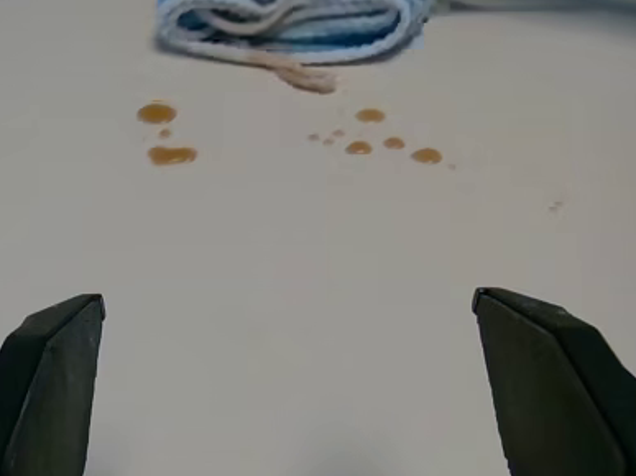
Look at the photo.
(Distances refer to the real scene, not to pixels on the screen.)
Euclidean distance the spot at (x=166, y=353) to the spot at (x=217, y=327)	0.022 meters.
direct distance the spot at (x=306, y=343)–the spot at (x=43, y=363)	0.154 meters.
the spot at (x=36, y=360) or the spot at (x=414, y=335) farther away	The spot at (x=414, y=335).
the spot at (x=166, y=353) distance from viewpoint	0.226 meters.
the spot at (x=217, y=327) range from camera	0.238 meters.
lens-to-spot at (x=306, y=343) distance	0.238 meters.
